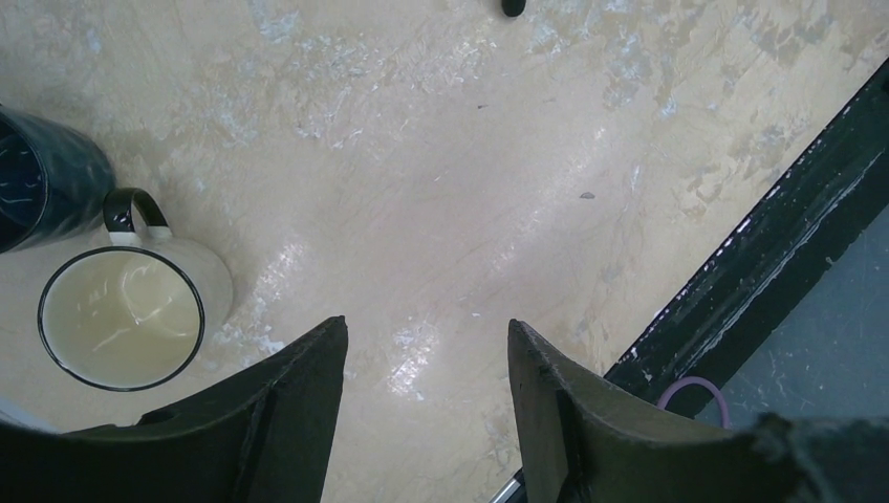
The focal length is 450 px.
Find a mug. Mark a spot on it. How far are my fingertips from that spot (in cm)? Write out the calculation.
Where the fingertips would meet: at (427, 329), depth ≈ 14.8 cm
Mug: at (57, 173), depth ≈ 25.9 cm
Ahead = object depth − fingertip depth = 25.9 − 14.8 = 11.1 cm
Right of the fingertips ≈ -22.2 cm
Down from the fingertips ≈ -7.2 cm
Straight-line distance = √(ahead² + right² + down²) = √(11.1² + (-22.2)² + (-7.2)²) = 25.8 cm
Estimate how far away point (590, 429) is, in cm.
6.7
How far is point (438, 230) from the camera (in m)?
0.386
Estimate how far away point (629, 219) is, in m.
0.421
